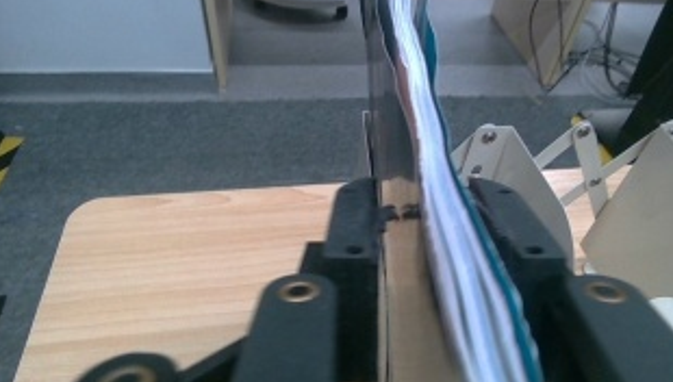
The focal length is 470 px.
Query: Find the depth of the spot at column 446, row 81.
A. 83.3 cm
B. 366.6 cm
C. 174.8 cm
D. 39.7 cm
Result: C.
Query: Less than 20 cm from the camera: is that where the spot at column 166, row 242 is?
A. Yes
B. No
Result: B.
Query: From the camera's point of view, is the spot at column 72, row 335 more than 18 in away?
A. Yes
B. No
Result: B.
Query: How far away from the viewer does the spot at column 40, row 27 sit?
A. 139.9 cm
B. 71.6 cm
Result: A.
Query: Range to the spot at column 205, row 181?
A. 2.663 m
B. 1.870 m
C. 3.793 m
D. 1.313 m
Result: D.
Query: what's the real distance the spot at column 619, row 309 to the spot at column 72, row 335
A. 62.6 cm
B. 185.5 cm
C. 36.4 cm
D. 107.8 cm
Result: C.
